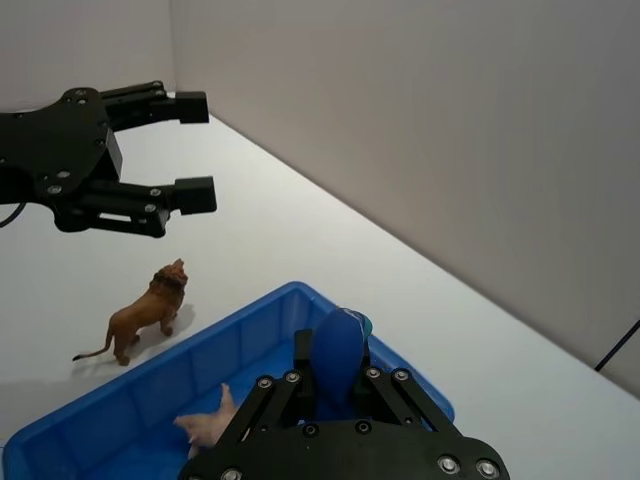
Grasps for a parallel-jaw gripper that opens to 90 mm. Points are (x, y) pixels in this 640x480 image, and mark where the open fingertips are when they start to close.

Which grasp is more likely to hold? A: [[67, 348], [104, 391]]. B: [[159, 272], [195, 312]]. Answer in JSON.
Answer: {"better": "B", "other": "misses"}

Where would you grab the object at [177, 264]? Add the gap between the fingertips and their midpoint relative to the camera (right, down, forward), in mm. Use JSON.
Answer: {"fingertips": [[98, 318], [198, 299]], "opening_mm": 87, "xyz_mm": [-154, 62, 361]}

